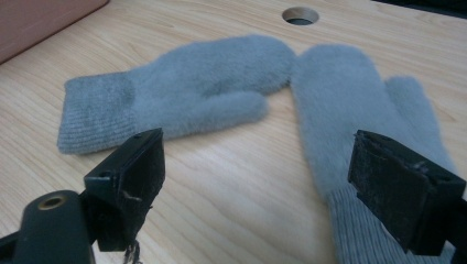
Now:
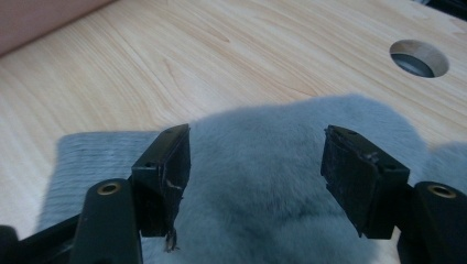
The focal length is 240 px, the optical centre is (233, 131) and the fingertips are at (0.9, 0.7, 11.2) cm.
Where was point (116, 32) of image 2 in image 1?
[91, 33]
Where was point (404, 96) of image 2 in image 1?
[290, 37]
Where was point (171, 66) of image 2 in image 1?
[134, 46]
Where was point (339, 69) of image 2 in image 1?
[249, 30]
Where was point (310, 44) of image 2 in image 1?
[228, 19]
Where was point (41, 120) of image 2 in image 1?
[47, 89]
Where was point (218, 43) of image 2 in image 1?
[165, 28]
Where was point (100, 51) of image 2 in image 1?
[81, 45]
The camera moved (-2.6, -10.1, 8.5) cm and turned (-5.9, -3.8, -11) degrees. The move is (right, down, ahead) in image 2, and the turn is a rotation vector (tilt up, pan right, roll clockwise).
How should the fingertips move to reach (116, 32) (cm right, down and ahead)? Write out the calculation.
Match in image 1: (91, 33)
Lens distortion: small
Corrected for the turn = (91, 33) rotated by (5.9, 3.8, 11) degrees = (128, -18)
Parallax in y = -18 − 32 = -50 px
Pixels from centre = -18 − 131 = -149 px
Depth = (focal length × move down − pixels from centre × move ahead) ÷ parallax = (240 × (-10.1) − (-149) × 8.5) ÷ (-50) = (-2424 − (-1266.5)) ÷ (-50) = -1157.5 ÷ (-50) = 23.1 cm
Right of the camera = (x − centre x) × depth ÷ focal length = (116 − 233) × 23.1 ÷ 240 = -11.3 cm
Down from the camera = (y − centre y) × depth ÷ focal length = (32 − 131) × 23.1 ÷ 240 = -9.5 cm
From the fingertips = (right, down, depth) − fingertips = (-11.3, -9.5, 23.1) − (0.9, 0.7, 11.2) = (-12.2, -10.2, 11.9) cm
Between the fingers? no
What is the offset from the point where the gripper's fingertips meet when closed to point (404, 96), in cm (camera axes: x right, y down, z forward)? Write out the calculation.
Match in image 1: (290, 37)
Lens distortion: small
Corrected for the turn = (290, 37) rotated by (5.9, 3.8, 11) degrees = (331, 20)
Parallax in y = 20 − 96 = -76 px
Pixels from centre = 20 − 131 = -111 px
Depth = (focal length × move down − pixels from centre × move ahead) ÷ parallax = (240 × (-10.1) − (-111) × 8.5) ÷ (-76) = (-2424 − (-943.5)) ÷ (-76) = -1480.5 ÷ (-76) = 19.5 cm
Right of the camera ≈ 14.1 cm
Down from the camera ≈ -2.9 cm
From the fingertips = (right, down, depth) − fingertips = (14.1, -2.9, 19.5) − (0.9, 0.7, 11.2) = (13.2, -3.6, 8.3) cm
Between the fingers? no
